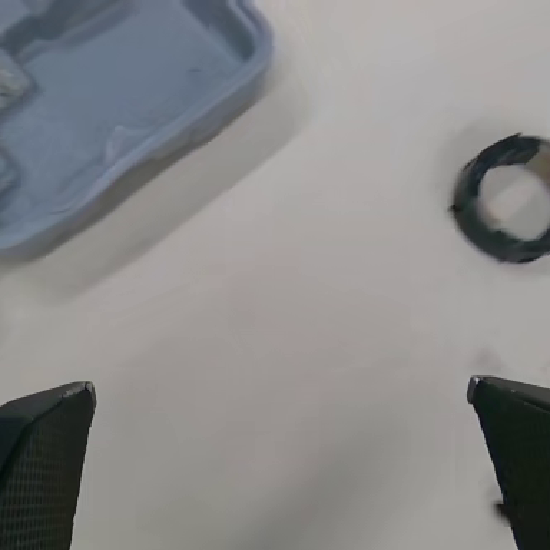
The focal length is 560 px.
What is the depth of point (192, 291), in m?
0.189
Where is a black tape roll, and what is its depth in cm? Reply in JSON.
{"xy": [539, 156], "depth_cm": 20.4}
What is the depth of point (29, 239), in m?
0.171
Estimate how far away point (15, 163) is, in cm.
18.6
